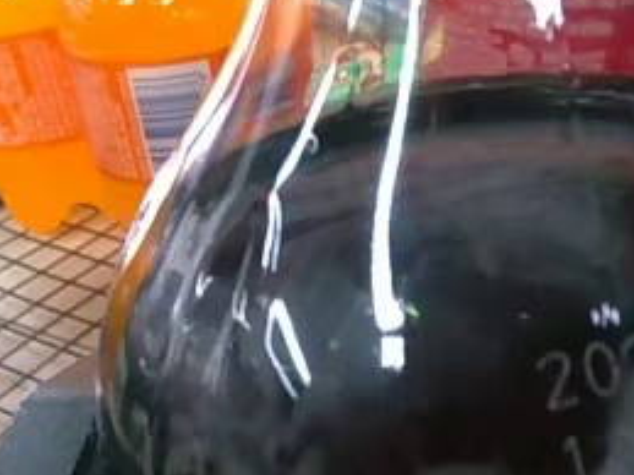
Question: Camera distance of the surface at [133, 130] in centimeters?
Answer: 27.6 cm

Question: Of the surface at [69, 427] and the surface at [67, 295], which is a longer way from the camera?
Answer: the surface at [67, 295]

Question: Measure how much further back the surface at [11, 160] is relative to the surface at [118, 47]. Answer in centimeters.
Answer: 4.6 cm

